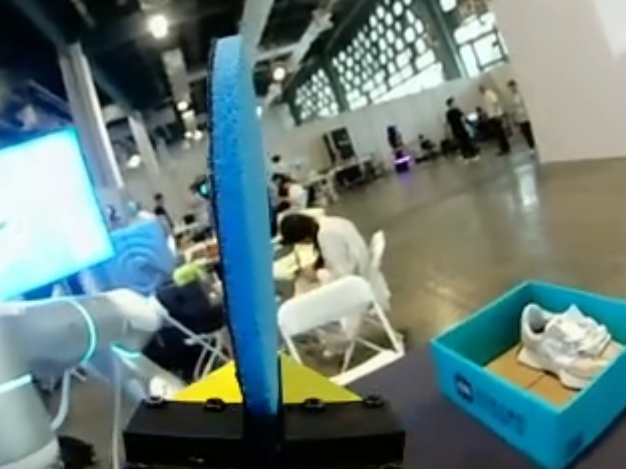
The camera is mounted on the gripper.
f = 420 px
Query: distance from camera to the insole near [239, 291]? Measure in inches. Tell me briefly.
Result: In camera coordinates, the insole near [239, 291] has a depth of 3.2in.
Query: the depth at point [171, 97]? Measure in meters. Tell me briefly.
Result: The camera sees point [171, 97] at a depth of 6.921m.
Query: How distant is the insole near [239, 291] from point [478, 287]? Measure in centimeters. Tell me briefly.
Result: The real-world distance between point [478, 287] and the insole near [239, 291] is approximately 324.0cm.
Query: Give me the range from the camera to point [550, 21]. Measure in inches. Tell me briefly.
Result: Measured from the camera, point [550, 21] is 173.9in away.
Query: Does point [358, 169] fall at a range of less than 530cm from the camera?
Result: no
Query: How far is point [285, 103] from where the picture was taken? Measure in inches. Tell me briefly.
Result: From the viewpoint of this photo, point [285, 103] is 292.5in away.
